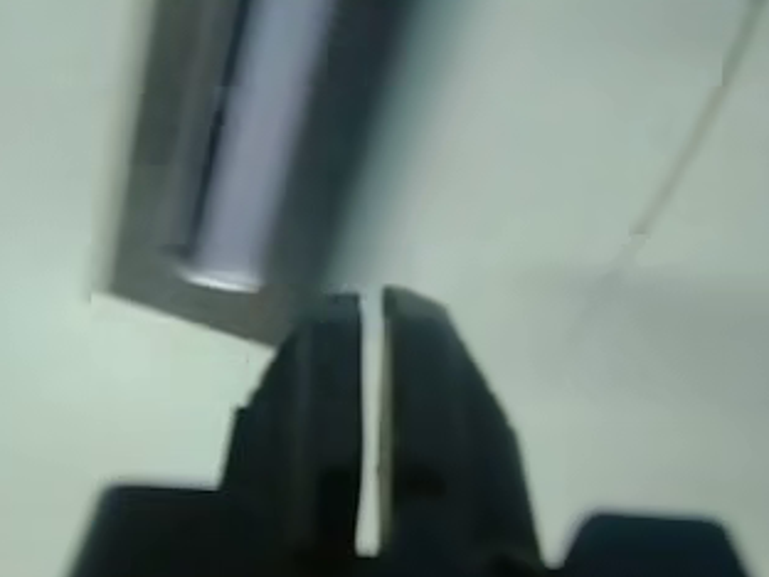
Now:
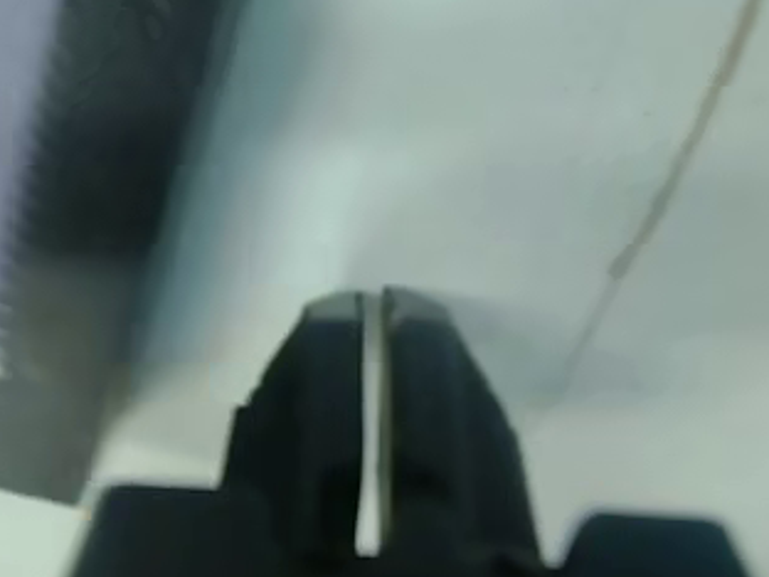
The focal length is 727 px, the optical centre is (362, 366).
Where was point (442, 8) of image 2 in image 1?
[515, 51]
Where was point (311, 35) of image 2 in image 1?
[431, 72]
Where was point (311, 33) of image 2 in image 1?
[431, 70]
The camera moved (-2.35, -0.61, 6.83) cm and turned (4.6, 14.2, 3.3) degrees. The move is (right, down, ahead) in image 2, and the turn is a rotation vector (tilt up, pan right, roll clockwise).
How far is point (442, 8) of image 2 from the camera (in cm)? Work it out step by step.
Same point in image 1: (515, 51)
Lens distortion: small
With the camera's turn undone = (515, 51) rotated by (-4.6, -14.2, -3.3) degrees = (315, 120)
Shift in x = 315 - 442 = -127 px
Pixels from centre = 315 - 362 = -47 px
Depth = (focal length * move right - pixels from centre * move ahead) / shift = (727 * (-2.35) - (-47) * 6.83) / (-127) = (-1708.45 - (-321.01)) / (-127) = -1387.44 / (-127) = 10.9 cm
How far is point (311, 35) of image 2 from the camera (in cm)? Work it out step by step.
Same point in image 1: (431, 72)
Lens distortion: small
With the camera's turn undone = (431, 72) rotated by (-4.6, -14.2, -3.3) degrees = (235, 137)
Shift in y = 137 - 35 = 102 px
Pixels from centre = 137 - 366 = -229 px
Depth = (focal length * move down - pixels from centre * move ahead) / shift = (727 * (-0.61) - (-229) * 6.83) / 102 = (-443.47 - (-1564.07)) / 102 = 1120.6 / 102 = 11.0 cm
